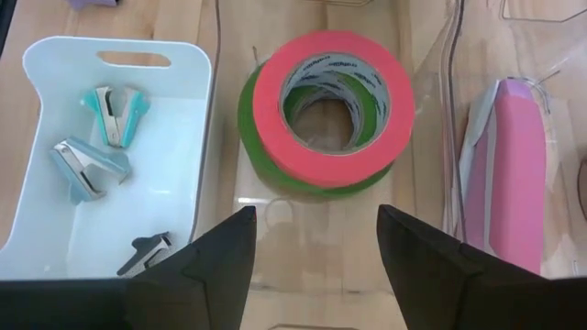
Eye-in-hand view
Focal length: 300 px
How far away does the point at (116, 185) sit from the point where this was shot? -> 0.27 m.
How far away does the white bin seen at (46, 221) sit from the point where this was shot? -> 0.24 m.
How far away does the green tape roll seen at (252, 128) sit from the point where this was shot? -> 0.23 m.
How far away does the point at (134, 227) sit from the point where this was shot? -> 0.26 m.
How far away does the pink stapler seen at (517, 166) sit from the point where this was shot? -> 0.22 m.
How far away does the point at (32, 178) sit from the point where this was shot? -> 0.22 m.
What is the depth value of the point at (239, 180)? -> 0.28 m.
